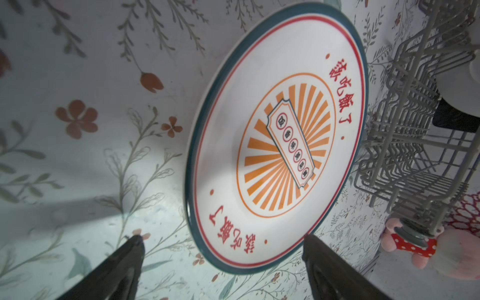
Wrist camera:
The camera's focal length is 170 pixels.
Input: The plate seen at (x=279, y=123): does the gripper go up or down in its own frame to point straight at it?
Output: Shift up.
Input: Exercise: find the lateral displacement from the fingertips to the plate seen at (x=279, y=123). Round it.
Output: 4 cm to the right, roughly.
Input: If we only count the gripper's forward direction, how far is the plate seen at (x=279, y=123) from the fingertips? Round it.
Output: It's 5 cm.
